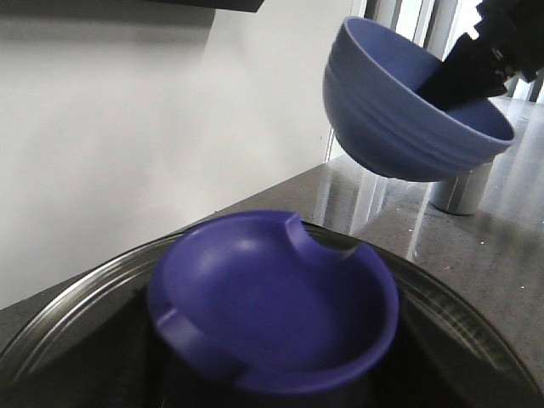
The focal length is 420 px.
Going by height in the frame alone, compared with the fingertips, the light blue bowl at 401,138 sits higher.
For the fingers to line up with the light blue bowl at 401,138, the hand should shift 8.2 cm right.
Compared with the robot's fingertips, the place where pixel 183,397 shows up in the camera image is lower.
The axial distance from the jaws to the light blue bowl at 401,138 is 15.3 cm.
